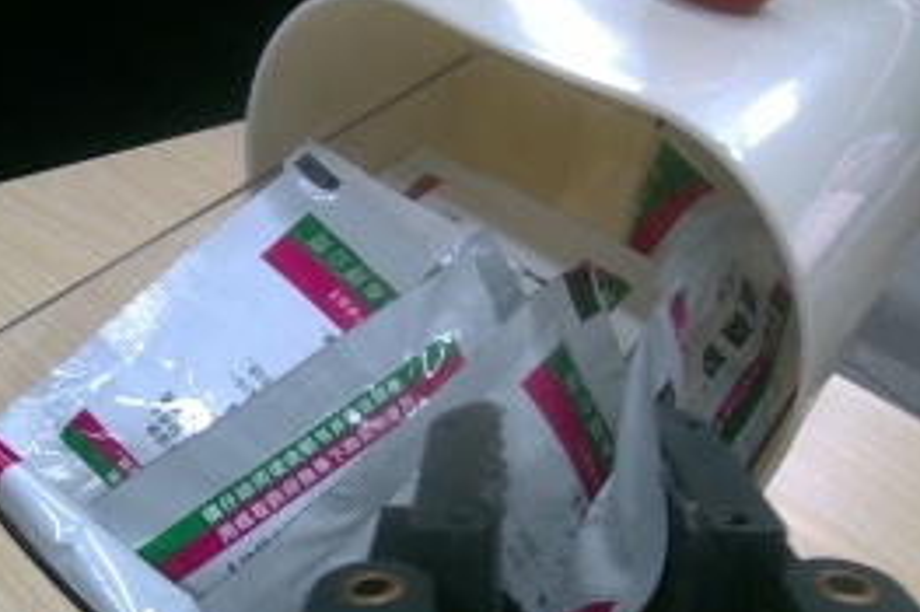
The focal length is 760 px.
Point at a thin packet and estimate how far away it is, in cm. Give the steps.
Position in the image: (208, 505)
Edge pixels: (140, 553), (517, 286)
Span in pixels = sqrt((517 - 140)^2 + (553 - 286)^2) = 462 px
True span ≈ 7.2 cm
Depth = focal length * true span / span in pixels = 760 * 7.2 / 462 = 11.8 cm
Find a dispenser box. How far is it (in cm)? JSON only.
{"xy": [669, 71], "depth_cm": 12.3}
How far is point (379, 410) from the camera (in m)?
0.117
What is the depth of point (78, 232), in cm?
39.7
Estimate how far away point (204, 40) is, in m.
0.890
